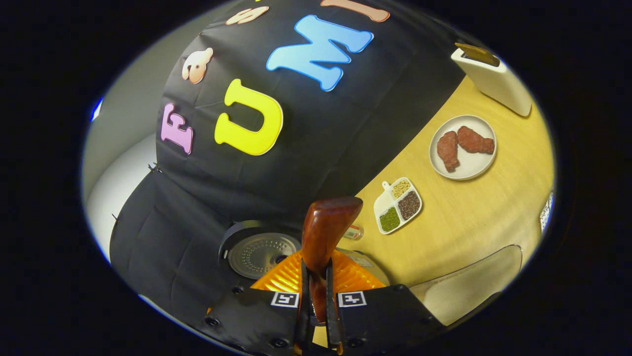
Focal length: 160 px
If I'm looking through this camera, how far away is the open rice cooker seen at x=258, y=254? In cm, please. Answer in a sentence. From where the picture was taken, the open rice cooker seen at x=258, y=254 is about 34.2 cm away.
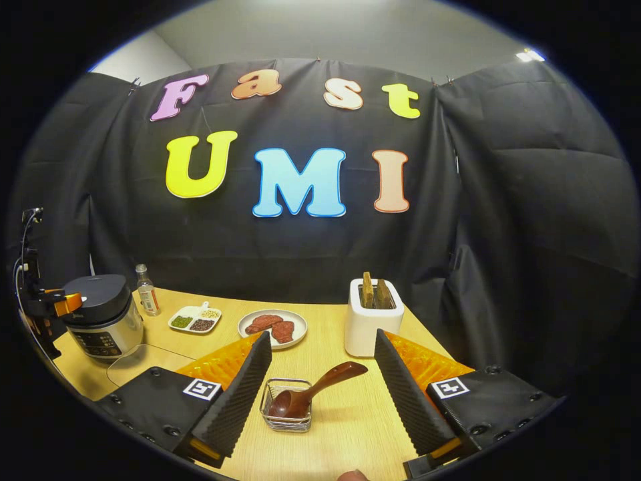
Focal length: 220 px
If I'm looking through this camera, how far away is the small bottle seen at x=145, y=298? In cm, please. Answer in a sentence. From where the picture was taken, the small bottle seen at x=145, y=298 is about 51.2 cm away.
